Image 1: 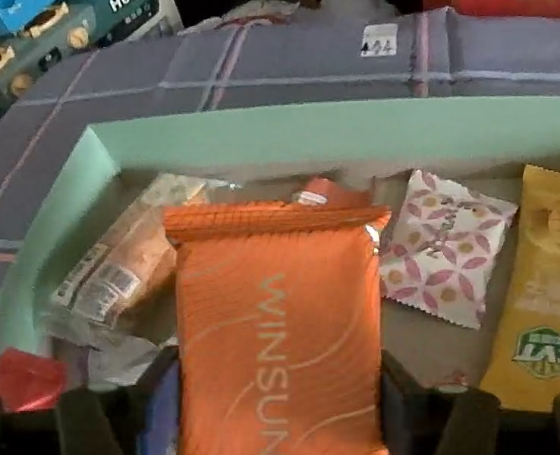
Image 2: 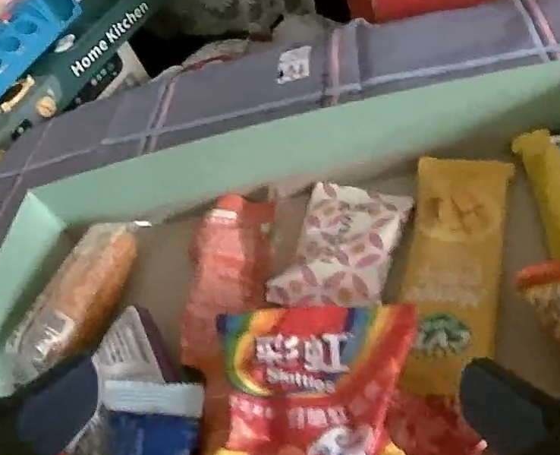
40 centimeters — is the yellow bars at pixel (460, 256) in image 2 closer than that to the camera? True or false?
True.
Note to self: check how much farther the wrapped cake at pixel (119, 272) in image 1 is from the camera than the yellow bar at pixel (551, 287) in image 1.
About 3.6 centimeters.
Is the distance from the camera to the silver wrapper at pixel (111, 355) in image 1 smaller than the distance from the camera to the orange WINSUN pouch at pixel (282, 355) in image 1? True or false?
False.
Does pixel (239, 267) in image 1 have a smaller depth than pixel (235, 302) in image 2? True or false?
True.
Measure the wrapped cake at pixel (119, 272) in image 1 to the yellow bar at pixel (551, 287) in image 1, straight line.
About 20.8 centimeters.
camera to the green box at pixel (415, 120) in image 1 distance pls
About 28.6 centimeters.
